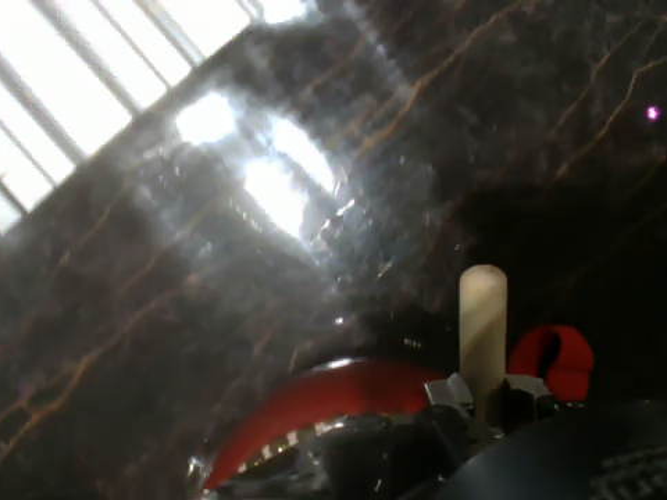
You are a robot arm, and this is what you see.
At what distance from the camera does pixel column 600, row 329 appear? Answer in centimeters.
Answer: About 37.6 centimeters.
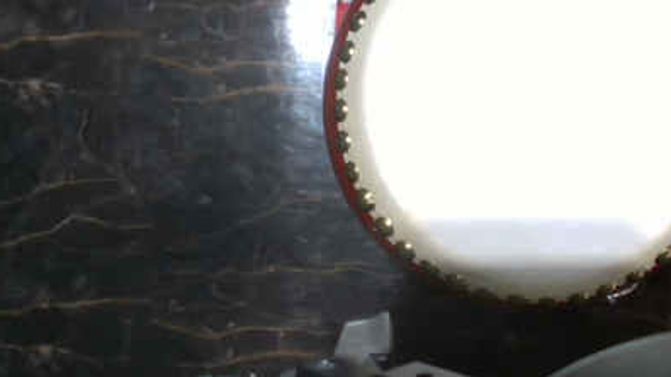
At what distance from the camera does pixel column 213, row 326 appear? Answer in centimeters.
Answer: About 43.9 centimeters.
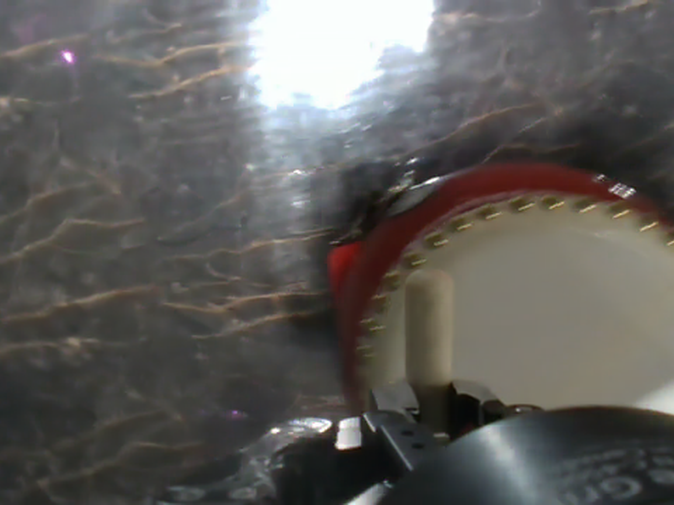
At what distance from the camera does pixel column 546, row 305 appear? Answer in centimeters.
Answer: About 26.8 centimeters.
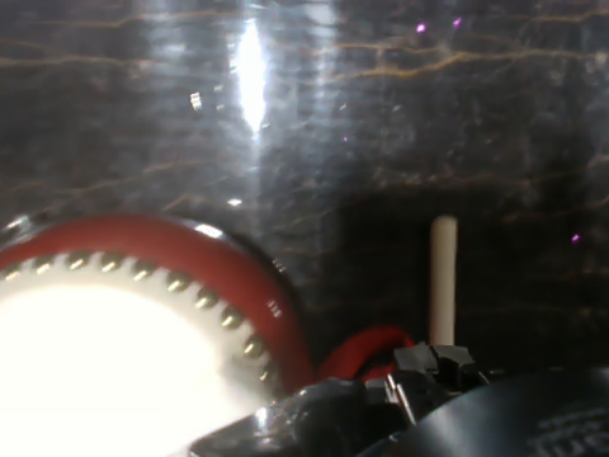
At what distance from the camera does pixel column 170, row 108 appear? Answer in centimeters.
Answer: About 32.9 centimeters.
